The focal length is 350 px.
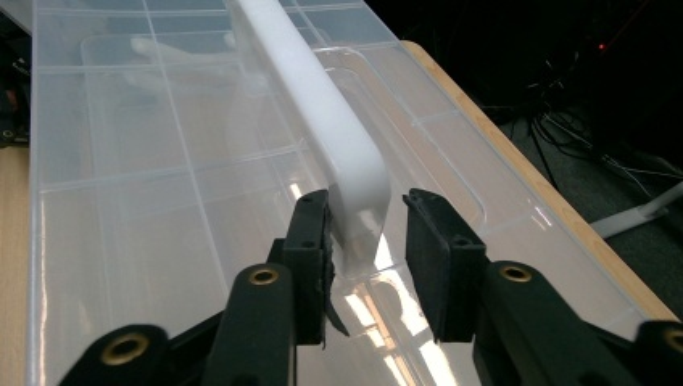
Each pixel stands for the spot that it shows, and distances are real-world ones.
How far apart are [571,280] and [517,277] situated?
347mm

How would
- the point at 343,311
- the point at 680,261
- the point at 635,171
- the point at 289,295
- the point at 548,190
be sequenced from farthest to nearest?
1. the point at 635,171
2. the point at 680,261
3. the point at 548,190
4. the point at 343,311
5. the point at 289,295

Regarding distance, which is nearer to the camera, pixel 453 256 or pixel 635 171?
pixel 453 256

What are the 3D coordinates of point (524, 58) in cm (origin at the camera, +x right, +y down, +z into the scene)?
(73.8, -54.0, 140.0)

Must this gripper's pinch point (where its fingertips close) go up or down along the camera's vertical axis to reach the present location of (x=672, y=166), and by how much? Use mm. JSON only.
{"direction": "up", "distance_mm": 126}

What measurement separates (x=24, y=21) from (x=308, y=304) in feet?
1.029

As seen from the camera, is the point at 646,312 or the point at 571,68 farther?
the point at 571,68

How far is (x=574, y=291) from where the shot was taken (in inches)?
13.47

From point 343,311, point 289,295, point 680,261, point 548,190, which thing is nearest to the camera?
point 289,295

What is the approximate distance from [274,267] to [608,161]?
1.923 m

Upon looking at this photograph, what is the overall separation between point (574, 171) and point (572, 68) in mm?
486

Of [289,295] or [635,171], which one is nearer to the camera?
[289,295]

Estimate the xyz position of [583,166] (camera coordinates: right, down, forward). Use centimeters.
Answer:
(107.6, -11.7, 153.9)

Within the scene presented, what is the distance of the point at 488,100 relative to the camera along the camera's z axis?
62.72 inches

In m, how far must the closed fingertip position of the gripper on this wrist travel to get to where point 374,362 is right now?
0.191

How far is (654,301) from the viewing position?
354 mm

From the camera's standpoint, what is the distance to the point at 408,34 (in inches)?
56.76

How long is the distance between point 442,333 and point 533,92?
175.1cm

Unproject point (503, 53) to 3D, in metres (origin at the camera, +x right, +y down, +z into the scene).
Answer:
(0.674, -0.577, 1.444)

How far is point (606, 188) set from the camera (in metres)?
1.474

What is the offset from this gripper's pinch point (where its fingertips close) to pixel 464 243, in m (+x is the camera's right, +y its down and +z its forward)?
(0.018, 0.004, -0.037)

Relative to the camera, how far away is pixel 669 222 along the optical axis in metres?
1.414

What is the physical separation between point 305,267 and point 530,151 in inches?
66.87

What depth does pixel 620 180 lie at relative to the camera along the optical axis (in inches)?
59.86

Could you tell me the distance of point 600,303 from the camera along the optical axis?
340mm

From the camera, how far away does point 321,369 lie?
0.251 metres

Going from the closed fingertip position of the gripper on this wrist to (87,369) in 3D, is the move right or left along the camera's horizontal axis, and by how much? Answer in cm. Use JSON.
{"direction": "left", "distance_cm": 4.4}
